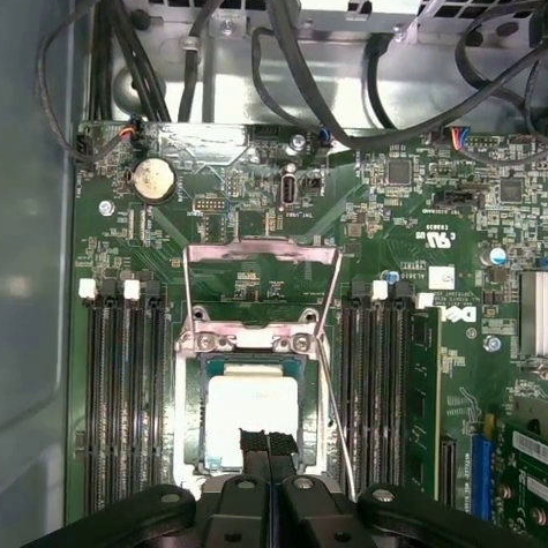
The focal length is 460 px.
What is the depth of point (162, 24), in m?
0.249
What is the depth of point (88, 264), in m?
0.230
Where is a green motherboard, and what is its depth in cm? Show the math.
Pixel: (422, 237)
Endpoints: (72, 323), (523, 323)
Span in pixels = 523 - 72 = 451 px
Physical span ~ 23.0 cm
Depth = focal length * physical span / span in pixels = 460 * 23.0 / 451 = 23.5 cm
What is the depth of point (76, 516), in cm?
22.5
